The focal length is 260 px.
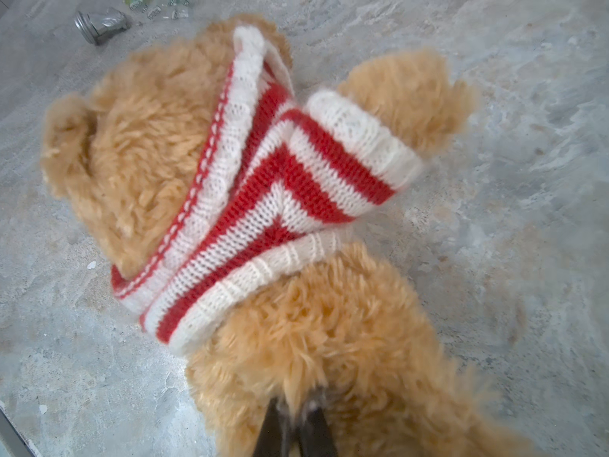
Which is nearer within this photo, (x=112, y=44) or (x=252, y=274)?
(x=252, y=274)

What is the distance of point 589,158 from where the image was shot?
0.181 meters

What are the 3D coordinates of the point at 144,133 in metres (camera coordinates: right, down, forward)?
(-0.058, -0.032, 0.092)

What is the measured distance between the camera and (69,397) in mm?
185

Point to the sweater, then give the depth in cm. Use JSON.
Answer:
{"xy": [264, 198], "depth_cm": 8.2}

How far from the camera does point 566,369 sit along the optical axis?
0.483 ft

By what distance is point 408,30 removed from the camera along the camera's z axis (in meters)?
0.237

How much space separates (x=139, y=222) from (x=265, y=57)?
0.073m

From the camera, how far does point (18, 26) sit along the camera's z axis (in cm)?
36.1

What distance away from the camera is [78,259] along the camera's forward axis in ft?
0.731

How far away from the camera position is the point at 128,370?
7.26 inches

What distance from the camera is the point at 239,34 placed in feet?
0.322

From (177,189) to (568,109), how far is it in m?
0.254

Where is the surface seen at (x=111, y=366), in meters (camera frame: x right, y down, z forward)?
(-0.153, 0.102, 0.187)

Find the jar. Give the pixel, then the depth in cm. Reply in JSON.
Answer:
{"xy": [100, 26], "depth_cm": 29.9}

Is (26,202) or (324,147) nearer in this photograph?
(324,147)

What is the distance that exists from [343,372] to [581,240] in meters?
0.182

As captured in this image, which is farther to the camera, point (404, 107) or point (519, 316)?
point (519, 316)

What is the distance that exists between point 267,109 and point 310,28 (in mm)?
219
